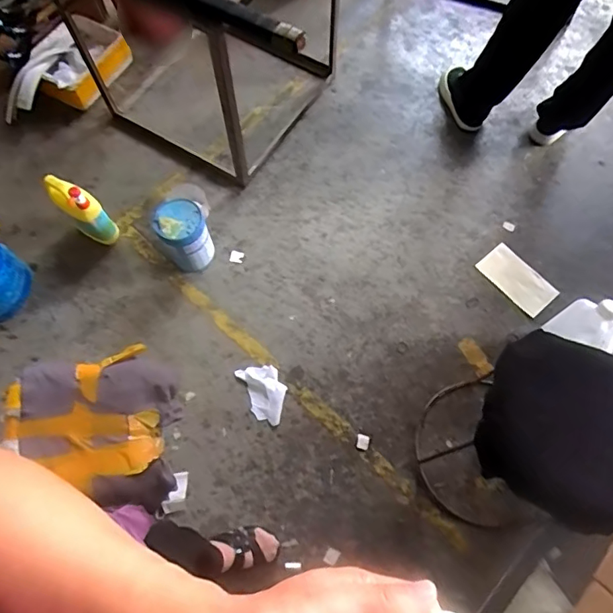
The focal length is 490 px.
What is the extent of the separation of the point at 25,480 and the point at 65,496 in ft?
0.086

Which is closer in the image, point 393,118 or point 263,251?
point 263,251

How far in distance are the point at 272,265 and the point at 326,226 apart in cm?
19.9

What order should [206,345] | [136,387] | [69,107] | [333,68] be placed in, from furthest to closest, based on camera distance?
1. [333,68]
2. [69,107]
3. [206,345]
4. [136,387]

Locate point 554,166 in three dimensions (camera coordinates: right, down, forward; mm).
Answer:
(727, -411, 1434)

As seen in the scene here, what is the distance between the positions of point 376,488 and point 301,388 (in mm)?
299

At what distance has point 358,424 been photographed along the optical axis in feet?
4.016

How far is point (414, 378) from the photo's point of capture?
1.269 metres

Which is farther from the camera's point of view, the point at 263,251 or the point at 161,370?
the point at 263,251

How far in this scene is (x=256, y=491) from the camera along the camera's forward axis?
1.167 m

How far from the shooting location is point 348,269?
137.1 centimetres

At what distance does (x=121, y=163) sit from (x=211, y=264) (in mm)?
411

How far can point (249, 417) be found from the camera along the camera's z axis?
4.034 ft

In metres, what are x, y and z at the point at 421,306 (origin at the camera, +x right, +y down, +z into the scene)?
(0.311, 0.001, 1.322)

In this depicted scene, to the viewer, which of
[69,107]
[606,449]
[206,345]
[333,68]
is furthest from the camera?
[333,68]

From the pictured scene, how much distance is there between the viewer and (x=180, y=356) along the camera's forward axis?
1272 mm

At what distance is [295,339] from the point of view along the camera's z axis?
1.296 m

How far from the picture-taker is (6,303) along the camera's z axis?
122.3 cm

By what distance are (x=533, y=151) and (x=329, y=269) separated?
2.375ft

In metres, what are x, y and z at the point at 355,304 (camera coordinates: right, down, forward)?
(0.135, -0.005, 1.339)

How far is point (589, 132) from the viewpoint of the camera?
1485mm

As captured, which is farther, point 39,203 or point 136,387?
point 39,203

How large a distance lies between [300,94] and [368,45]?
29.8 centimetres
